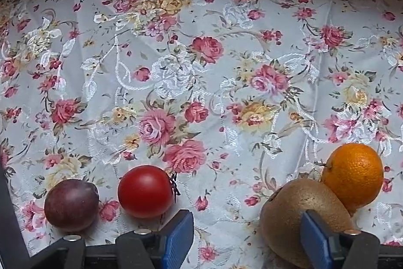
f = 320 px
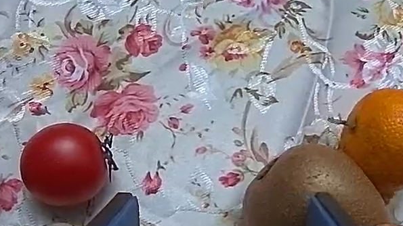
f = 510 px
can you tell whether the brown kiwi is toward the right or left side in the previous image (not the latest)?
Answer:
Right.
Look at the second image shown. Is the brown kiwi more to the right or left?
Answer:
Right.
